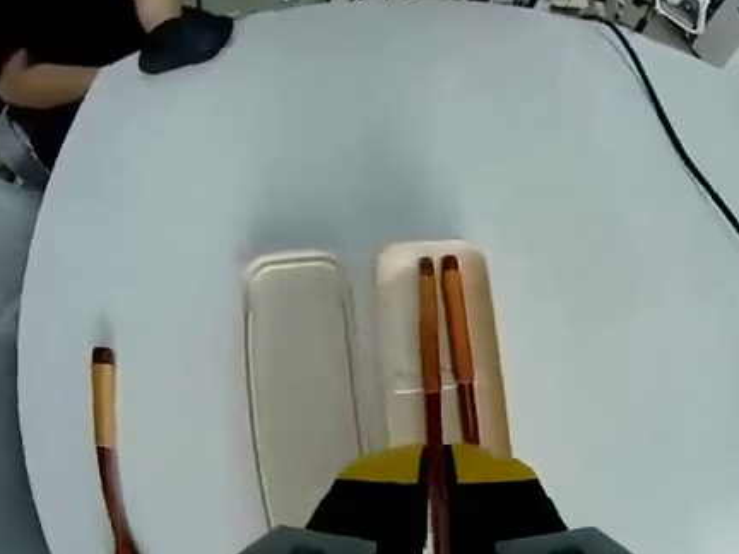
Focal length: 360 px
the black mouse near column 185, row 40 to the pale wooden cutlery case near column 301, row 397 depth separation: 0.08 m
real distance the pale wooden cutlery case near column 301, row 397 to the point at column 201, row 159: 0.17 m
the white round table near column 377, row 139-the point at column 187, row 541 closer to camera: the point at column 187, row 541
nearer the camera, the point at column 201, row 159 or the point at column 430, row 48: the point at column 201, row 159
